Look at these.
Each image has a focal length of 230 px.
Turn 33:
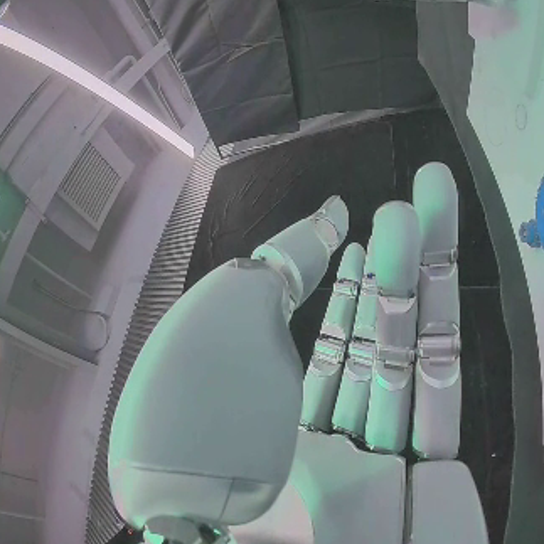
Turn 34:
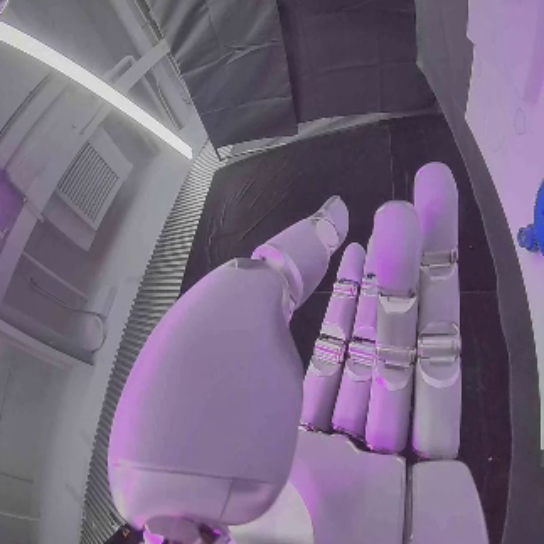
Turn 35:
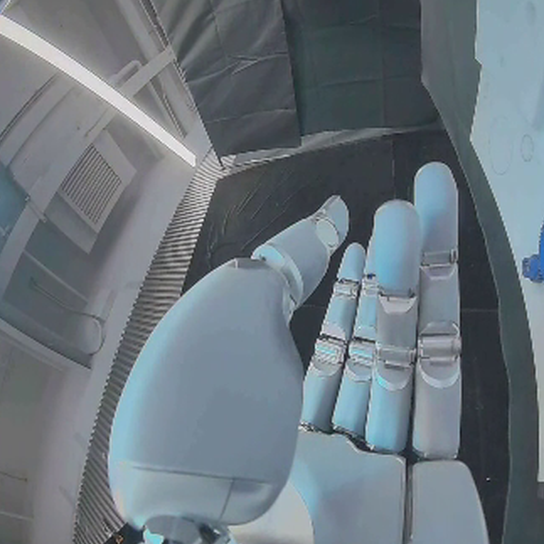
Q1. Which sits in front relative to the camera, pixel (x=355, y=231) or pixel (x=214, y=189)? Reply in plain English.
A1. Comparing pixel (x=355, y=231) and pixel (x=214, y=189), the smaller distance from the camera belongs to pixel (x=355, y=231).

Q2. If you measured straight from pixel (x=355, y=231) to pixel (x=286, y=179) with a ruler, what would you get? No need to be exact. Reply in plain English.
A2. The distance of pixel (x=355, y=231) from pixel (x=286, y=179) is about 0.5 meters.

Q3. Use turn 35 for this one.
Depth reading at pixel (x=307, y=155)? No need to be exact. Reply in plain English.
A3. The estimated depth of pixel (x=307, y=155) from the camera is 1.2 meters.

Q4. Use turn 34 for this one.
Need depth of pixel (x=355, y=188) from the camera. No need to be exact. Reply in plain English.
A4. The camera is separated from pixel (x=355, y=188) by 0.9 meters.

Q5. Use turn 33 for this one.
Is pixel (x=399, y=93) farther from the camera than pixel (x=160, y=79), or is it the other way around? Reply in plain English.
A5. In terms of distance to the camera, between pixel (x=399, y=93) and pixel (x=160, y=79) the larger belongs to pixel (x=160, y=79).

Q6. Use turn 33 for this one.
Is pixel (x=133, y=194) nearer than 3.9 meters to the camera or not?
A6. yes

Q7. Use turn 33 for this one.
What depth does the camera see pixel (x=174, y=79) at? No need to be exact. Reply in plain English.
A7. Relative to the camera, pixel (x=174, y=79) sits at a depth of 2.3 meters.

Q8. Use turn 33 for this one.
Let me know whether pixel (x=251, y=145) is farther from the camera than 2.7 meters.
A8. no

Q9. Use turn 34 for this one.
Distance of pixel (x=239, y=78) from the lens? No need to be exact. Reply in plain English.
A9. Looking through the camera, pixel (x=239, y=78) is about 1.0 meters away.

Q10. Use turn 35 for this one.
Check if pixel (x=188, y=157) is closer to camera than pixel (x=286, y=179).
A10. no

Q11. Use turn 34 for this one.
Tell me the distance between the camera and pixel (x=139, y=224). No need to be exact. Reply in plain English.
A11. Pixel (x=139, y=224) sits 1.8 meters from the camera.

